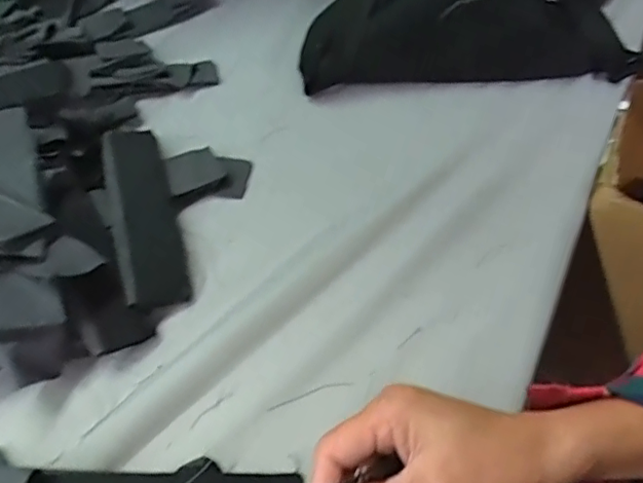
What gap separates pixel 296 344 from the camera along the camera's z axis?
1.283 feet

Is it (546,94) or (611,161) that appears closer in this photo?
(611,161)

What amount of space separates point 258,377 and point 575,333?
0.392m

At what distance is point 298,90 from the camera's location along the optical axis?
1.809 feet

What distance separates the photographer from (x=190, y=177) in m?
0.482

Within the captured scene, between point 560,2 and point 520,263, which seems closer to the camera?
point 520,263

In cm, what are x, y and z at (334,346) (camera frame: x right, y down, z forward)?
(0.9, 7.1, 38.9)

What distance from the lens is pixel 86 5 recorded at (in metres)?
0.666

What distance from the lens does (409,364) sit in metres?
0.386

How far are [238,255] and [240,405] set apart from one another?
12.5 cm

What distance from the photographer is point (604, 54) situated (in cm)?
51.8

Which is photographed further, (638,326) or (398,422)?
(638,326)

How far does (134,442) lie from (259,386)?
0.086m

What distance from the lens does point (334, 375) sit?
38.1 cm

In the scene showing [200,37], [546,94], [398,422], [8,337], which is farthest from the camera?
[200,37]

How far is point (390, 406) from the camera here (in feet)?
0.927

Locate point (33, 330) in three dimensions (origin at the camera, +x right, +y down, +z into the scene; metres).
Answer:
(-0.180, 0.056, 0.360)

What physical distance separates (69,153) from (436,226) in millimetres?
308

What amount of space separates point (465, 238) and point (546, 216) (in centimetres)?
6.9

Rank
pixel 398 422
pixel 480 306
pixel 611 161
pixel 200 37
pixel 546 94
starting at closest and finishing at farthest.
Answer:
pixel 398 422 < pixel 480 306 < pixel 611 161 < pixel 546 94 < pixel 200 37

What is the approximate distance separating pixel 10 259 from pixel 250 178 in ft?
0.647

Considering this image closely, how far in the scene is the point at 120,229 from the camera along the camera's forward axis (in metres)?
0.438

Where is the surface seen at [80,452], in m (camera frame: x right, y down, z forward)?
(-0.151, 0.132, 0.360)
